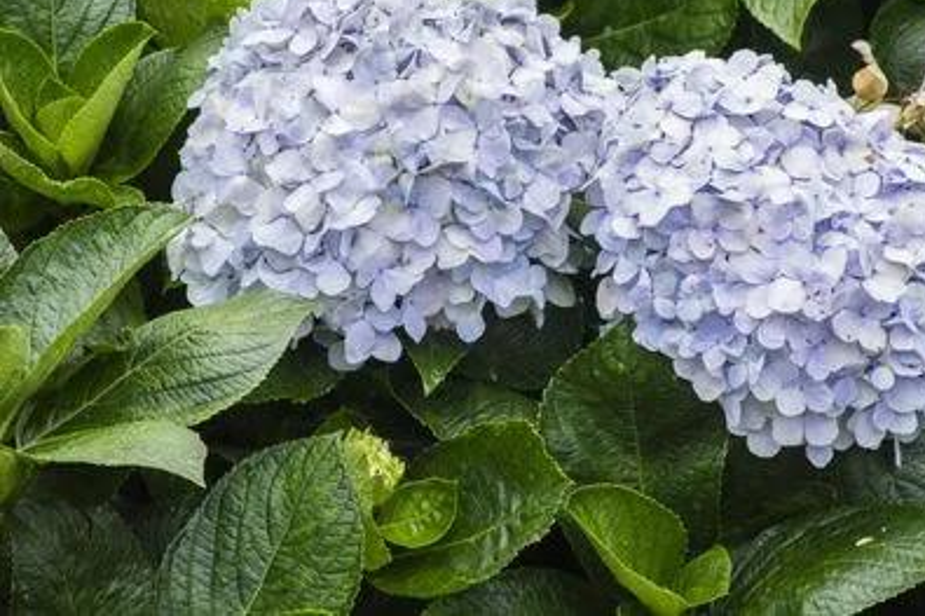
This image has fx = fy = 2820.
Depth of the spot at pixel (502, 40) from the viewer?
1.22m
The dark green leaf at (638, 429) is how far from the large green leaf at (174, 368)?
0.20m
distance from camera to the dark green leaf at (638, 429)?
1.22m
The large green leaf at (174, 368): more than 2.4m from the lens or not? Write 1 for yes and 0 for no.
0
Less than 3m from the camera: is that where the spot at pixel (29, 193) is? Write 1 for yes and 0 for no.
1
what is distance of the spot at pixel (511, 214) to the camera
1.20m
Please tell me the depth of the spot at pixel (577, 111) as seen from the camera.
1.23m
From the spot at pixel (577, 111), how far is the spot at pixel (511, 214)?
0.06m
